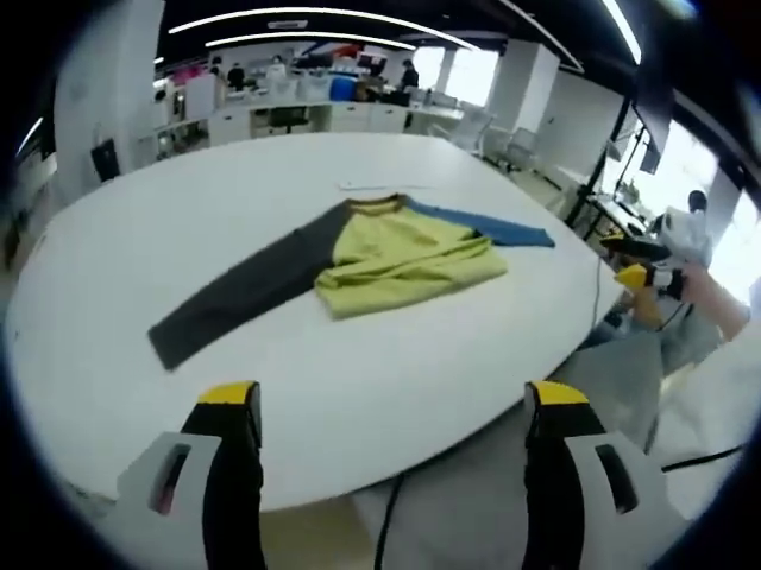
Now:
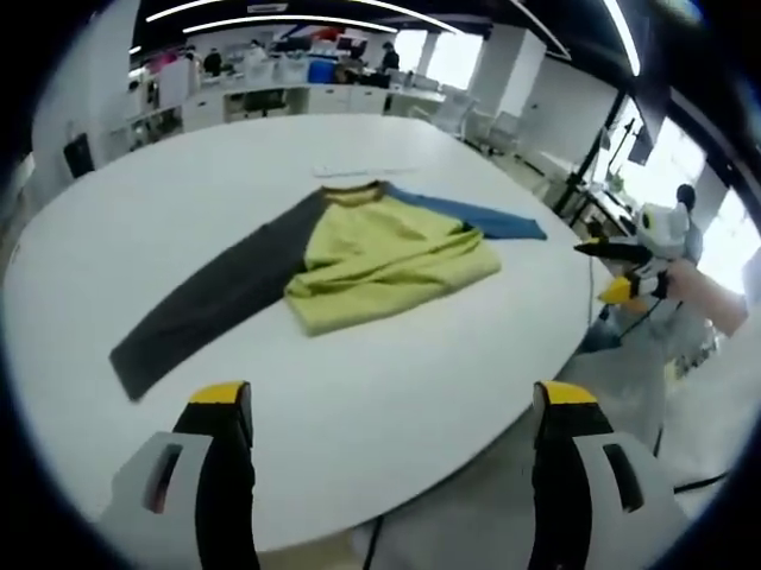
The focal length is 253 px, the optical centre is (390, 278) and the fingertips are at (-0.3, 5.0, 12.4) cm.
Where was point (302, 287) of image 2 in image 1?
[330, 280]
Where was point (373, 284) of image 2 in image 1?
[392, 279]
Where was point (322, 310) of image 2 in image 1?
[347, 299]
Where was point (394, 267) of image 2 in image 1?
[410, 266]
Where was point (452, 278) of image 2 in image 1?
[462, 276]
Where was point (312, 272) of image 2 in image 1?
[338, 268]
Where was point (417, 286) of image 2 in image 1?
[431, 283]
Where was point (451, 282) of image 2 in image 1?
[461, 279]
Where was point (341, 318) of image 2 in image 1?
[364, 306]
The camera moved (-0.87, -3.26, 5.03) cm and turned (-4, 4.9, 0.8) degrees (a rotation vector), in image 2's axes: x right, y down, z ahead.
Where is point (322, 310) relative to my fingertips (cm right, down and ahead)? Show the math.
In image 1: (347, 299)
Lens distortion: small
Corrected for the turn = (347, 299) rotated by (4, -4.9, -0.8) degrees = (325, 282)
Shift in y = 282 - 310 = -28 px
Pixels from centre = 282 - 278 = 4 px
Depth = (focal length · move down - pixels from centre · move ahead) / shift = (253 · (-3.26) - 4 · 5.03) / (-28) = (-824.78 - 20.12) / (-28) = -844.9 / (-28) = 30.2 cm
Right of the camera ≈ -8.4 cm
Down from the camera ≈ 3.9 cm
Offset = (right, down, depth) - fingertips = (-8.4, 3.9, 30.2) - (-0.3, 5.0, 12.4) = (-8.1, -1.1, 17.8) cm
Between the fingers? no
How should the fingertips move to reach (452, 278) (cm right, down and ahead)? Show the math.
In image 1: (462, 276)
Lens distortion: small
Corrected for the turn = (462, 276) rotated by (4, -4.9, -0.8) degrees = (439, 258)
Shift in y = 258 - 278 = -20 px
Pixels from centre = 258 - 278 = -20 px
Depth = (focal length · move down - pixels from centre · move ahead) / shift = (253 · (-3.26) - (-20) · 5.03) / (-20) = (-824.78 - (-100.6)) / (-20) = -724.18 / (-20) = 36.2 cm
Right of the camera = (x - centre x) · depth / focal length = (452 - 390) · 36.2 / 253 = 8.9 cm
Down from the camera = (y - centre y) · depth / focal length = (278 - 278) · 36.2 / 253 = 0.0 cm
Offset = (right, down, depth) - fingertips = (8.9, 0.0, 36.2) - (-0.3, 5.0, 12.4) = (9.2, -5.0, 23.8) cm
Between the fingers? no
